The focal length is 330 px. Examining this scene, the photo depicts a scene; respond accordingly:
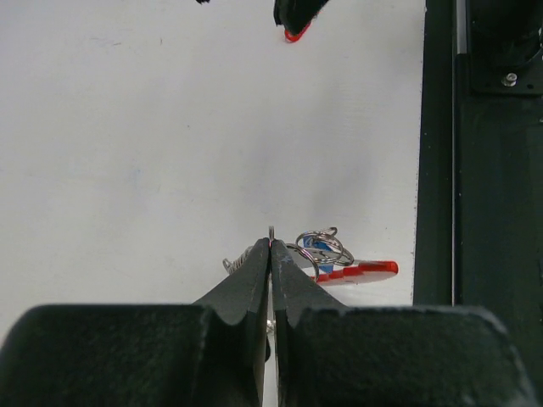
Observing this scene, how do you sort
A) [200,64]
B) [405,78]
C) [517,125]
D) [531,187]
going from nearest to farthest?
1. [531,187]
2. [517,125]
3. [405,78]
4. [200,64]

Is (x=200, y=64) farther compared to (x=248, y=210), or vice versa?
(x=200, y=64)

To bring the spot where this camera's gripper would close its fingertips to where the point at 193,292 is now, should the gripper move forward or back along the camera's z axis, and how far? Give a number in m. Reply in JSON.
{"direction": "forward", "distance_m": 0.163}

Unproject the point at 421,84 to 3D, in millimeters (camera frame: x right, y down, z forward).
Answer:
(168, -142, 376)

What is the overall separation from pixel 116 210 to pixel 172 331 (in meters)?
0.366

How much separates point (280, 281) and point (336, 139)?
28.8 cm

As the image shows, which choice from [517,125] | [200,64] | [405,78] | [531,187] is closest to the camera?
[531,187]

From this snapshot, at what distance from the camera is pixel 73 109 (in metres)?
0.433

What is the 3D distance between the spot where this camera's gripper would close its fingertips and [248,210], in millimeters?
192

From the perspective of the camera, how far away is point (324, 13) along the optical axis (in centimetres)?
43.8

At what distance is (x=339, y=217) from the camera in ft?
1.060

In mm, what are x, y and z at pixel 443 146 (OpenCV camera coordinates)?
(177, -65, 345)

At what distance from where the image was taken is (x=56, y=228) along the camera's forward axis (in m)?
0.362

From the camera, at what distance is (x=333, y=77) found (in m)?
0.394

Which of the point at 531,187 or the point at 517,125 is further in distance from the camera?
the point at 517,125

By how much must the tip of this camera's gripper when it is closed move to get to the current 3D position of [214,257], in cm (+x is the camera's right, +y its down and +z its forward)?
(-5.6, 3.0, 17.4)

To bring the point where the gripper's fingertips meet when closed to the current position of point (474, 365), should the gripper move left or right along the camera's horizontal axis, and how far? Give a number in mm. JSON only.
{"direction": "right", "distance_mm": 20}

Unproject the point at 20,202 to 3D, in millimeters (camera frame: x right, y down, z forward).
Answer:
(-294, -8, 383)

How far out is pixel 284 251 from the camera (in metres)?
0.127

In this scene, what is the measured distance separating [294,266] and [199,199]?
25.9 cm

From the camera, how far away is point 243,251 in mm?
323

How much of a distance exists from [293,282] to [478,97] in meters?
0.364

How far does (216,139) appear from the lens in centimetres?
38.1

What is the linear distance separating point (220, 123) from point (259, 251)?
0.292 meters

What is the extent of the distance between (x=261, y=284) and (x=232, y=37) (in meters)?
0.435

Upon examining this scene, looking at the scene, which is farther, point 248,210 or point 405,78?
point 405,78

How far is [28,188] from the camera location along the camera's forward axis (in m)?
0.390
